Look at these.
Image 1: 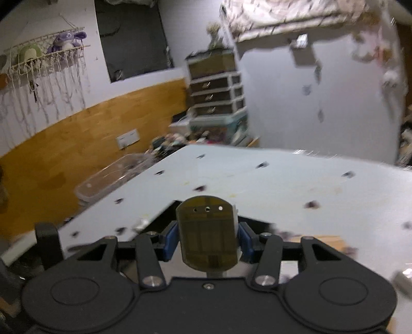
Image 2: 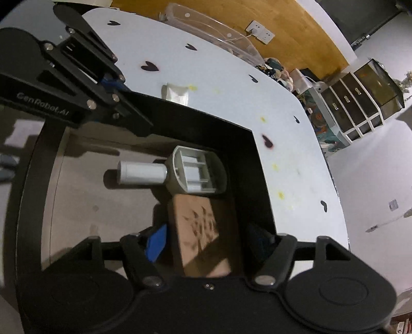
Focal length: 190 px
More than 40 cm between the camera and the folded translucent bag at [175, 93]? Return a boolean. False
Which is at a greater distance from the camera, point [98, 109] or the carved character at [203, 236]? The carved character at [203, 236]
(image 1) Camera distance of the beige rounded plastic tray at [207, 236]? 11.2 cm
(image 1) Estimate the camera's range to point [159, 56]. 143.4 cm
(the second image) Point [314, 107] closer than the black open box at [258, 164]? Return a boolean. False
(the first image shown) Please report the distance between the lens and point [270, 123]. 131.7 cm
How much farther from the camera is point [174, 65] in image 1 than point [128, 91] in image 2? 141.6 cm
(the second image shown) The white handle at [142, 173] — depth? 15.7 cm
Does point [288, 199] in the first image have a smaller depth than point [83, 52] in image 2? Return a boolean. False
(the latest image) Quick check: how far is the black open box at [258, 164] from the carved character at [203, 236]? 8.2 cm
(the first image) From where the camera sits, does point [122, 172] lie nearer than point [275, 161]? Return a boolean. False
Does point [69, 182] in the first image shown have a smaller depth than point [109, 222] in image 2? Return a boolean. False
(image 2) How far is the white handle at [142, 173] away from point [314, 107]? 111.0 cm
